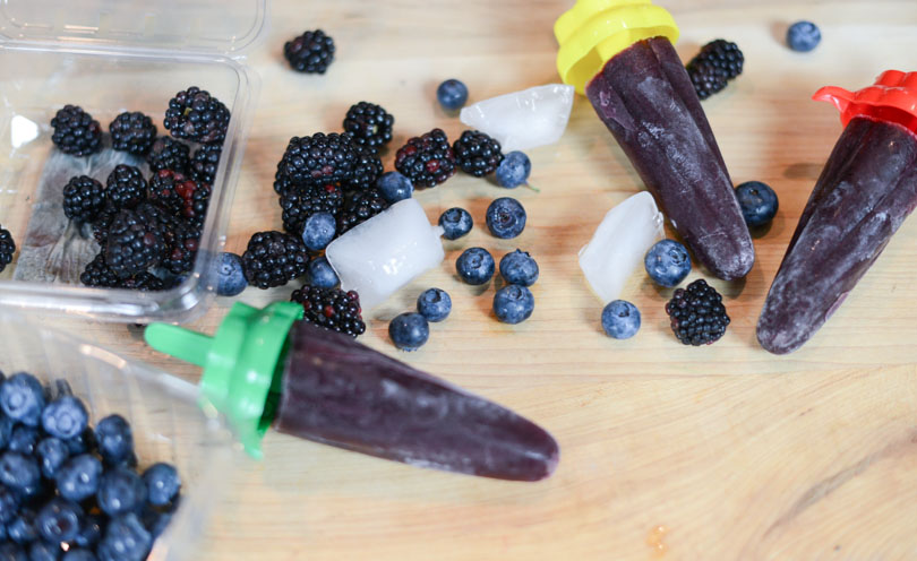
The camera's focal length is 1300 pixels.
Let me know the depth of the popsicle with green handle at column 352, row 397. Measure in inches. 17.7 in
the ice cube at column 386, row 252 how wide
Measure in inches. 1.1 in
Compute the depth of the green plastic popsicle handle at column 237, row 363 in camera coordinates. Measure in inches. 17.1 in
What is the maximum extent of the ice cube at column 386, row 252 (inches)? 1.7 in
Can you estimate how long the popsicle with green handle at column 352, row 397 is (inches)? 5.9 in
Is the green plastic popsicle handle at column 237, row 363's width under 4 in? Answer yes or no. yes
